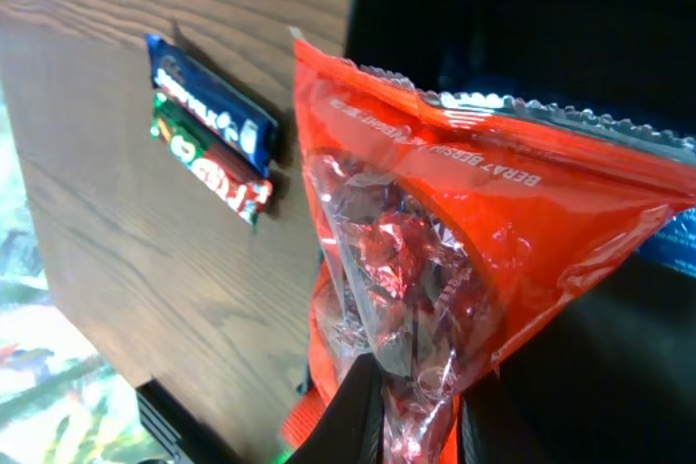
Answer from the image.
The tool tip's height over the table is 4in.
